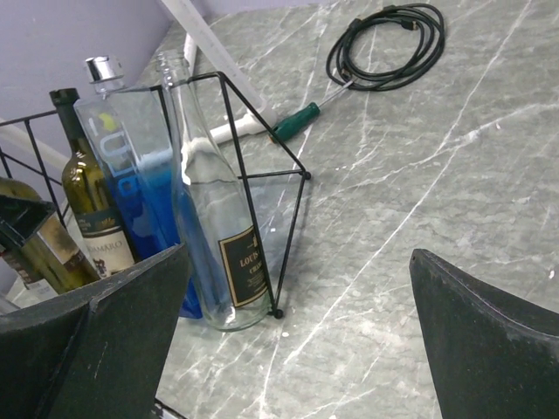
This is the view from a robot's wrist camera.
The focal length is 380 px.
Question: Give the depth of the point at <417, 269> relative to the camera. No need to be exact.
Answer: I'd say 13 cm.

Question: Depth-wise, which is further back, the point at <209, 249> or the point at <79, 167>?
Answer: The point at <79, 167>.

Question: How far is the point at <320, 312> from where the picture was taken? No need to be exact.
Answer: Depth: 44 cm.

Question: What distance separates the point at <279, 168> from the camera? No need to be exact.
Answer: The depth is 57 cm.

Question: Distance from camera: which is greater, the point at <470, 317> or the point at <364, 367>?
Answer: That's the point at <364, 367>.

